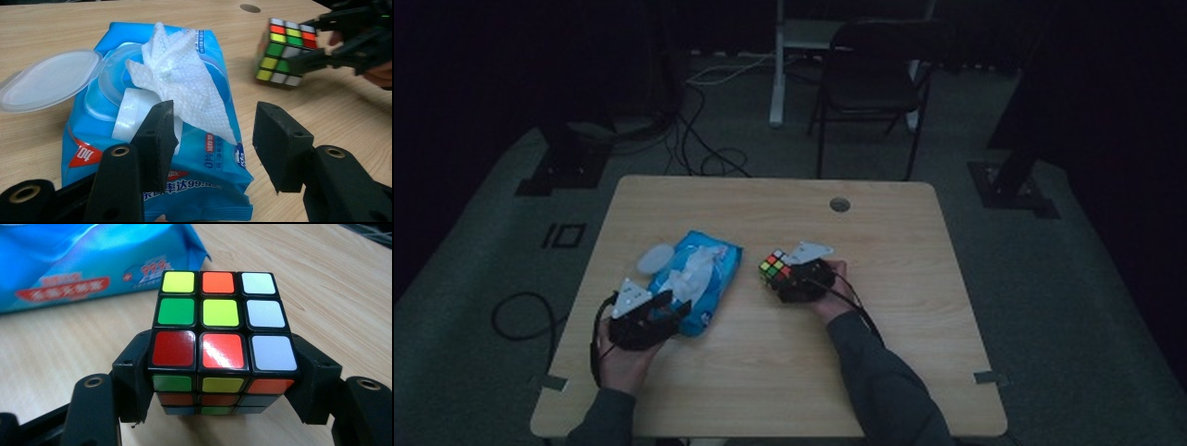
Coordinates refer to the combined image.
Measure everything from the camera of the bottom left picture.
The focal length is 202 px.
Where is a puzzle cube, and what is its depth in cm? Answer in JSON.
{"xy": [221, 340], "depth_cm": 6.9}
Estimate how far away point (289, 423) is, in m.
0.129
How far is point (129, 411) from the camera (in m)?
0.065
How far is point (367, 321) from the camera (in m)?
0.185
